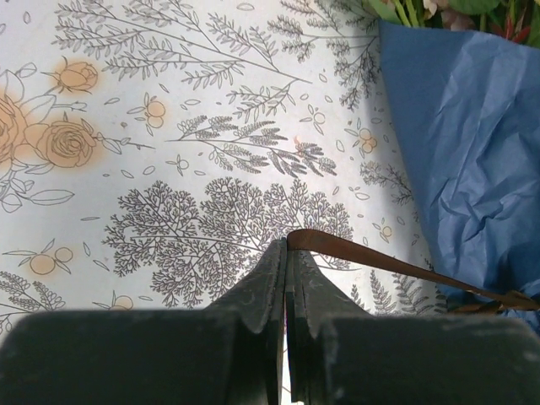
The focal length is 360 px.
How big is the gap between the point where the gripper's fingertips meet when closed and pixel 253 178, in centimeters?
9.5

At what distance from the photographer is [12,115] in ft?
0.668

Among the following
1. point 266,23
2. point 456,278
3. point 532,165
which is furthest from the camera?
point 266,23

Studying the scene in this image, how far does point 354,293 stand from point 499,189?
113 millimetres

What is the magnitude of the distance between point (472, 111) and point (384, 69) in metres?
0.065

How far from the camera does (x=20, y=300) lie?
0.198 m

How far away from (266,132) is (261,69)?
0.140 ft

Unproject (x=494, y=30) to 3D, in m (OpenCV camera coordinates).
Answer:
(0.142, -0.108, 0.218)

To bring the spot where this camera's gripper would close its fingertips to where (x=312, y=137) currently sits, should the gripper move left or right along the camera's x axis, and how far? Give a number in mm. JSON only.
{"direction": "right", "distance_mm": 21}

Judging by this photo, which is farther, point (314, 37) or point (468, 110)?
point (314, 37)

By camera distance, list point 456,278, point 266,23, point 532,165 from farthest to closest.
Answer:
1. point 266,23
2. point 456,278
3. point 532,165

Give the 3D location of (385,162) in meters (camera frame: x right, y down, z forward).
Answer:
(0.085, -0.029, 0.261)

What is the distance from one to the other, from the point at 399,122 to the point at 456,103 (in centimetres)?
3.8

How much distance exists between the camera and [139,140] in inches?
8.63

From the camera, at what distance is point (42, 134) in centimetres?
20.7

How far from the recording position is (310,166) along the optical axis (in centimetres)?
24.5

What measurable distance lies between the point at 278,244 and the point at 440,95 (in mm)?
141

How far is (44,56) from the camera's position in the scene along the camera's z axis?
21.0 centimetres

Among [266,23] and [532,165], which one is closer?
[532,165]

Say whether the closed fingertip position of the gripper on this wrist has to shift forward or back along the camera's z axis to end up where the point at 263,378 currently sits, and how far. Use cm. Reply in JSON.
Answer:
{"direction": "back", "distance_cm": 9.4}

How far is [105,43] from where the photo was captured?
0.716 feet

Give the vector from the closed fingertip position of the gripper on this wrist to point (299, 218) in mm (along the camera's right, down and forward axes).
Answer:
(11, -9, 92)

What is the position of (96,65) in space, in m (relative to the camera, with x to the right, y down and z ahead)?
(-0.100, -0.079, 0.216)

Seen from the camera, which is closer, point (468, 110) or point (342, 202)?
point (468, 110)

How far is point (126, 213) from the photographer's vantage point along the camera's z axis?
0.214 m

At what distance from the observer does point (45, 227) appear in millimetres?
203

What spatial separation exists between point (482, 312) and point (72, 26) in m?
0.306
